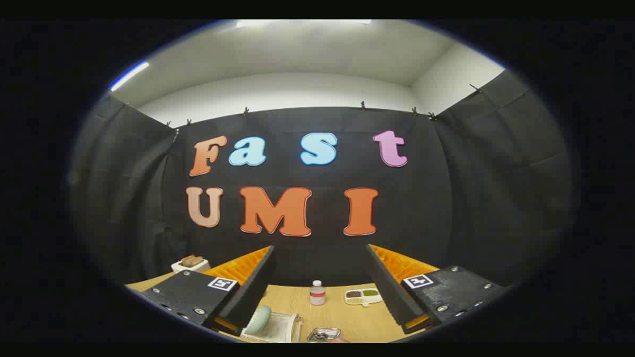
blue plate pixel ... can't see any blue plate
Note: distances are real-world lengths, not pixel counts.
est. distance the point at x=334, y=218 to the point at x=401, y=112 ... 36.5 inches
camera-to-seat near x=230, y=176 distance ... seat not found
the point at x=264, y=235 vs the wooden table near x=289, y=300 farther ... the point at x=264, y=235
